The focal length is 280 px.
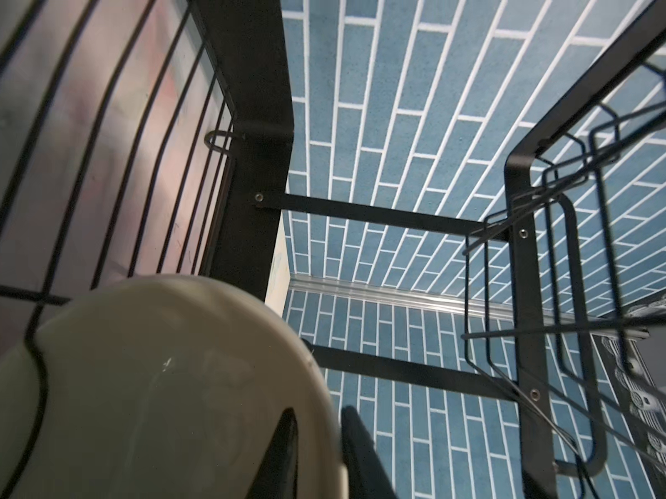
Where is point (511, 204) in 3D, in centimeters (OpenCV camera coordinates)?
(12.4, -2.9, 20.6)

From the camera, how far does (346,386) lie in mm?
677

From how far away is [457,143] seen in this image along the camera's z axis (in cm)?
43.2

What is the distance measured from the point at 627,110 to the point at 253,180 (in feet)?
1.518

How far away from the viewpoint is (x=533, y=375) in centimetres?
17.0

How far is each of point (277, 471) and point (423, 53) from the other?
1.331ft

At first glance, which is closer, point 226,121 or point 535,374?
point 535,374

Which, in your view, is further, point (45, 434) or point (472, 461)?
point (472, 461)

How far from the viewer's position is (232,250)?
197 mm

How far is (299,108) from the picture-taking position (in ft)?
1.359

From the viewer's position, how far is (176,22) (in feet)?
0.554

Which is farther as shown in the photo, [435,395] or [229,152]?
[435,395]

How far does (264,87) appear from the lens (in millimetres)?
194

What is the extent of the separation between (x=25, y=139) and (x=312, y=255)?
62.6 cm

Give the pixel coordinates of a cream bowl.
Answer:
(146, 389)

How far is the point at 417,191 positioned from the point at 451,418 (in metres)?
0.501

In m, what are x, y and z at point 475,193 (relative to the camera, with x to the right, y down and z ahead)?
(0.240, -0.089, 0.501)

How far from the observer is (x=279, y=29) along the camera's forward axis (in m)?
0.160
